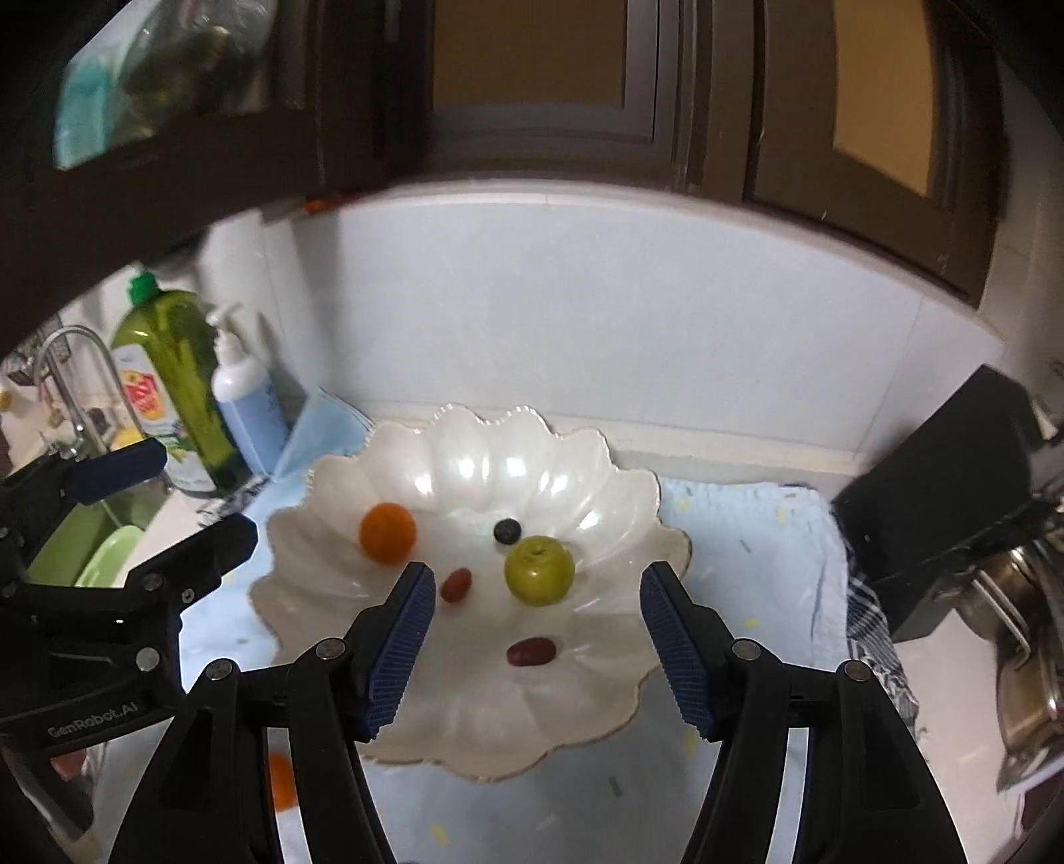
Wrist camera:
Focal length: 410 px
### Relative to the green apple at (540, 568), where is the orange at (390, 529) along the camera's left/right, up/down and forward/back axes? (Unit: centimeters)
11.0 centimetres left, 1.8 centimetres up, 2.9 centimetres forward

### Is the green apple too wide to fit between gripper fingers opened all the way to 2 centimetres?
Yes

